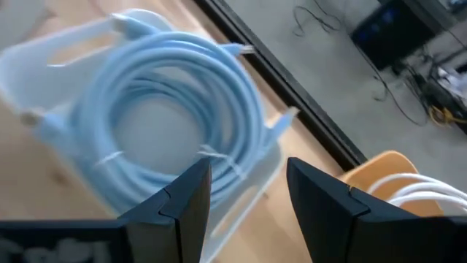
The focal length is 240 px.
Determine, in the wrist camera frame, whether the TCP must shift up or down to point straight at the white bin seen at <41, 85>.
up
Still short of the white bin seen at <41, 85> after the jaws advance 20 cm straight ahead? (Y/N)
N
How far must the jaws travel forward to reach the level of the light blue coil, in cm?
8.0
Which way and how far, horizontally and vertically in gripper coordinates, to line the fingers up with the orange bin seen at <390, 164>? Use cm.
18.2 to the right; 8.4 down
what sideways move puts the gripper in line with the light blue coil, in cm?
8.8 to the left
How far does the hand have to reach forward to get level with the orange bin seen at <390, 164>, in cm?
16.0
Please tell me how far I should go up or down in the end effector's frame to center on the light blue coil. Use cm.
2.7 up
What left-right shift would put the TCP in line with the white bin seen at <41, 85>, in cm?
15.6 to the left
